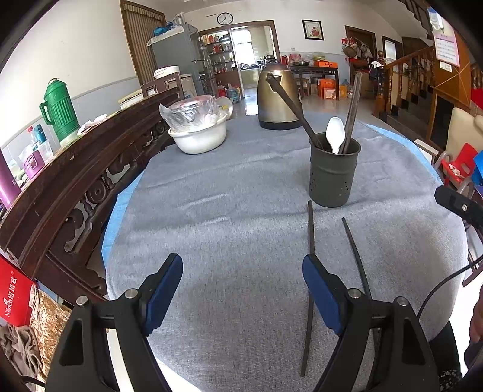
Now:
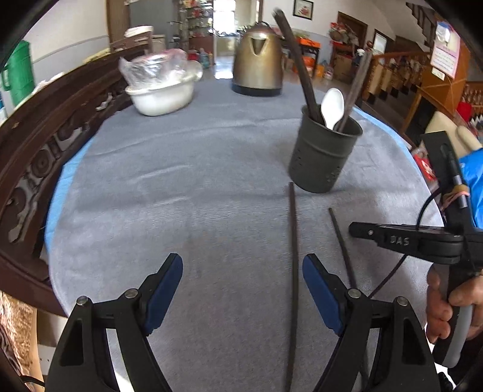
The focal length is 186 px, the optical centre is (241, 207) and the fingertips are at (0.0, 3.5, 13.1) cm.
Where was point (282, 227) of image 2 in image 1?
[302, 236]
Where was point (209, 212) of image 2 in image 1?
[245, 227]
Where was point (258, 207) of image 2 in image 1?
[283, 222]
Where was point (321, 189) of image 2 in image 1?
[335, 203]
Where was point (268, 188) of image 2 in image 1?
[291, 207]
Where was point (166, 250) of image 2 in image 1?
[211, 257]
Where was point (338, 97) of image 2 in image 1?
[338, 123]
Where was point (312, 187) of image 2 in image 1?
[327, 202]
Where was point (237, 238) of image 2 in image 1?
[266, 246]
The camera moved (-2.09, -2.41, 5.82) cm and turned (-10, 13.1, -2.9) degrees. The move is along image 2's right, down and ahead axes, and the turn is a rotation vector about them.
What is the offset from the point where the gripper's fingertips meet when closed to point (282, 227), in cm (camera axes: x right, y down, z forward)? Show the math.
In image 1: (302, 236)
Lens distortion: too large to triangulate
Depth: about 20.9 cm
Right of the camera = (x - centre x) * depth / focal length = (282 - 241) * 20.9 / 186 = 4.6 cm
Down from the camera = (y - centre y) * depth / focal length = (227 - 207) * 20.9 / 186 = 2.2 cm
Offset = (right, down, depth) - fingertips = (4.6, 2.2, 20.9) - (0.0, 3.5, 13.1) = (4.6, -1.3, 7.8) cm
Between the fingers? no
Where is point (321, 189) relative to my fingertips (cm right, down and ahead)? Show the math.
In image 1: (335, 203)
Lens distortion: too large to triangulate
Depth: about 23.5 cm
Right of the camera: about 10.9 cm
Down from the camera: about -2.4 cm
Offset = (right, down, depth) - fingertips = (10.9, -2.4, 23.5) - (0.0, 3.5, 13.1) = (10.9, -5.9, 10.4) cm
Between the fingers? no
